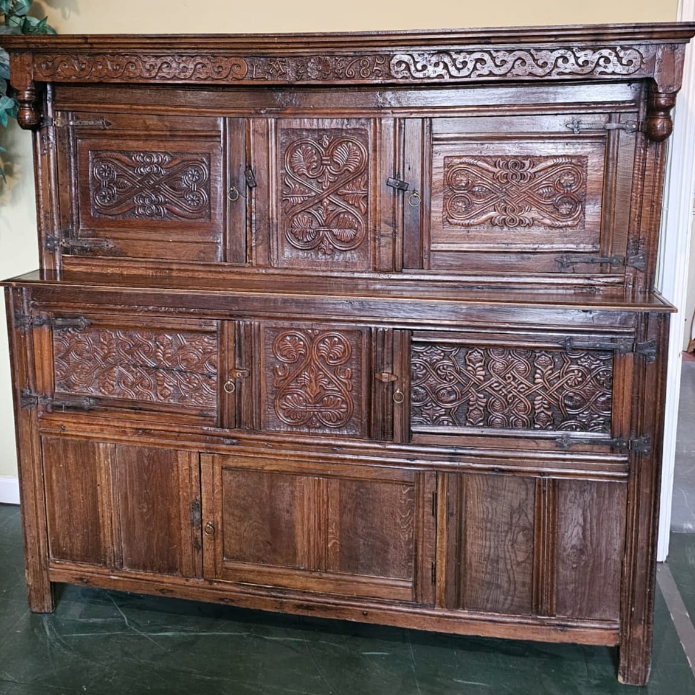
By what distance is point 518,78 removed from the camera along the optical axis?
7.09ft

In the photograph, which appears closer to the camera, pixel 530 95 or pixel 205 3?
pixel 530 95

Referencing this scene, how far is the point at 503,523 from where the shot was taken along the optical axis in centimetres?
225

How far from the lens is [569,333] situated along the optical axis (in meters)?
2.12

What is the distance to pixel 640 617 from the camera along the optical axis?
2.22 metres

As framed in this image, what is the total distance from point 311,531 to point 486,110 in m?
1.31

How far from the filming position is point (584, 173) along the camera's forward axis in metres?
2.24

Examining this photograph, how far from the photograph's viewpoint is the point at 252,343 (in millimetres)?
2299

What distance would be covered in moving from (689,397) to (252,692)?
144 inches

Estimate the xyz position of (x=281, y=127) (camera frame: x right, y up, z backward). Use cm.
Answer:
(-19, 65, -237)

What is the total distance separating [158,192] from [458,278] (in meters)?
0.96

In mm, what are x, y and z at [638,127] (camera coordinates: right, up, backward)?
(792, 600, -2185)

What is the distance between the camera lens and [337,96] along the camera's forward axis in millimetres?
2317

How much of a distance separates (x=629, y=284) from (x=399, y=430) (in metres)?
0.76

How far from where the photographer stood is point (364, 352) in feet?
7.37

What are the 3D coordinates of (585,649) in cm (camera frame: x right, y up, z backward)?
(72, -91, -242)

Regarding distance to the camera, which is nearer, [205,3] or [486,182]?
[486,182]

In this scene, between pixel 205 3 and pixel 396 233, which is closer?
pixel 396 233

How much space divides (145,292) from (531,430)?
1.15m

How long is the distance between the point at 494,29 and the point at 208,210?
98cm

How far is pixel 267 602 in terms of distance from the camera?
2.41m
